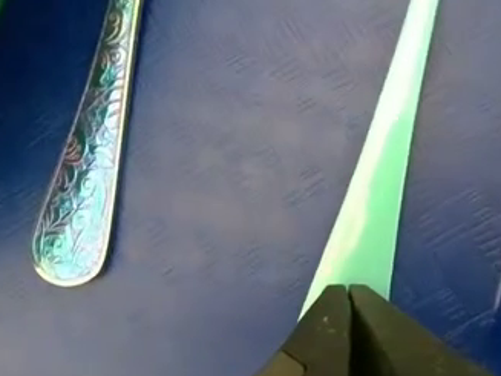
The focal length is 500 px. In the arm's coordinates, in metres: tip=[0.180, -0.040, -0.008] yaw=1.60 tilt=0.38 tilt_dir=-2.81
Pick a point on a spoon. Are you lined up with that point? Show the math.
Spoon: at (71, 238)
Spot straight below the gripper: (347, 309)
Error right in the picture ≈ -0.069 m
Error up in the picture ≈ 0.016 m
Picture right, in the arm's axes = (cos(yaw), sin(yaw)) = (cos(1.60), sin(1.60)) = (-0.029, 1.000)
Picture up, in the arm's axes = (-sin(yaw), cos(yaw)) = (-1.000, -0.029)
Move = error right × picture right + error up × picture up = -0.069 × (-0.029, 1.000) + 0.016 × (-1.000, -0.029) = (-0.014, -0.069) m
Target = tip + move = (0.180, -0.040) + (-0.014, -0.069) = (0.166, -0.109) m
Distance to move = √((-0.014)² + (-0.069)²) = 0.070 m
Lined up (within 0.02 m)? 0.070 ≥ 0.02, so no
